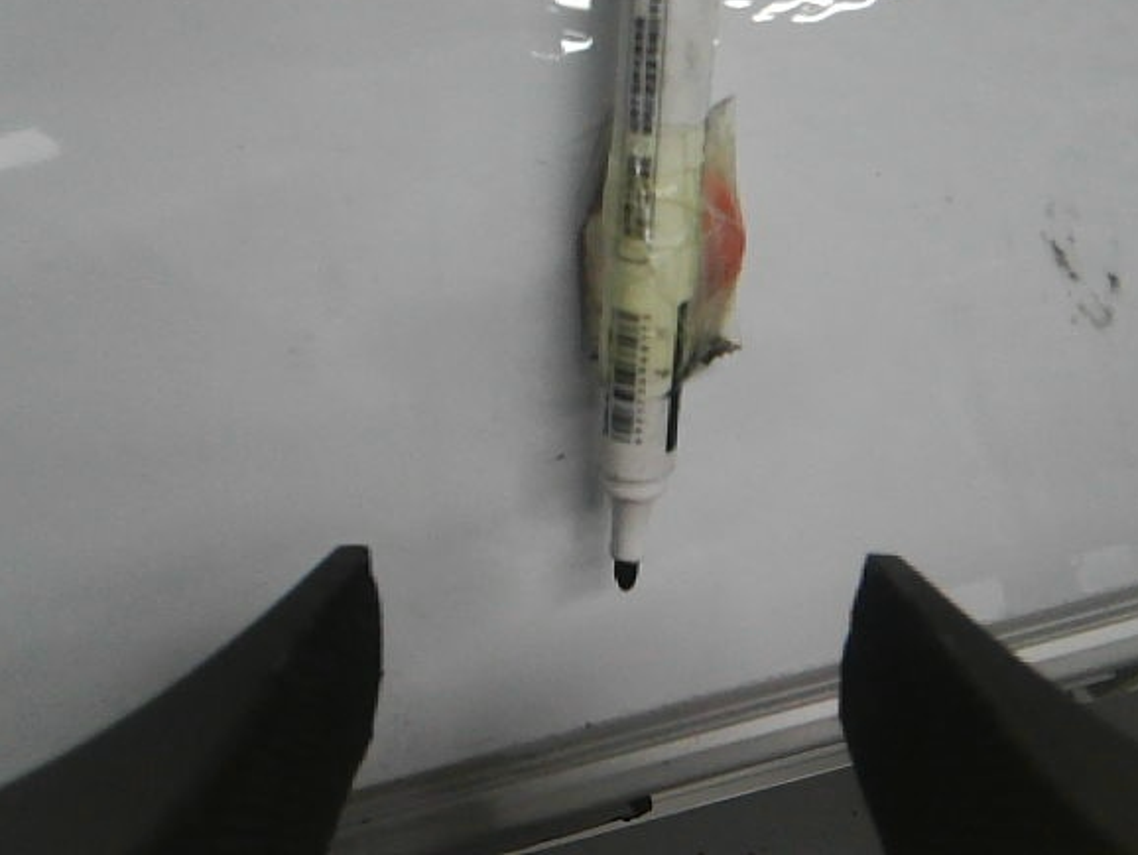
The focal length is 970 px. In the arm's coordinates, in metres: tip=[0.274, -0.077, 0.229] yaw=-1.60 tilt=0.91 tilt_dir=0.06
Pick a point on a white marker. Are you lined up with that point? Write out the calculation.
White marker: at (652, 264)
Spot straight below the gripper: (648, 765)
Error right in the picture ≈ 0.004 m
Error up in the picture ≈ 0.059 m
Picture right, in the arm's axes = (cos(yaw), sin(yaw)) = (cos(-1.60), sin(-1.60)) = (-0.029, -1.000)
Picture up, in the arm's axes = (-sin(yaw), cos(yaw)) = (1.000, -0.029)
Move = error right × picture right + error up × picture up = 0.004 × (-0.029, -1.000) + 0.059 × (1.000, -0.029) = (0.059, -0.006) m
Goal = tip + move = (0.274, -0.077) + (0.059, -0.006) = (0.333, -0.083) m
Length of the move = √(0.059² + (-0.006)²) = 0.059 m
Lined up (within 0.02 m)? 0.059 ≥ 0.02, so no
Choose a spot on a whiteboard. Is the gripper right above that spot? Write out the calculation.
Whiteboard: at (262, 304)
Spot straight below the gripper: (648, 765)
Error right in the picture ≈ -0.065 m
Error up in the picture ≈ 0.062 m
Picture right, in the arm's axes = (cos(yaw), sin(yaw)) = (cos(-1.60), sin(-1.60)) = (-0.029, -1.000)
Picture up, in the arm's axes = (-sin(yaw), cos(yaw)) = (1.000, -0.029)
Move = error right × picture right + error up × picture up = -0.065 × (-0.029, -1.000) + 0.062 × (1.000, -0.029) = (0.064, 0.063) m
Goal = tip + move = (0.274, -0.077) + (0.064, 0.063) = (0.338, -0.014) m
Length of the move = √(0.064² + 0.063²) = 0.090 m
Lined up (within 0.02 m)? 0.090 ≥ 0.02, so no
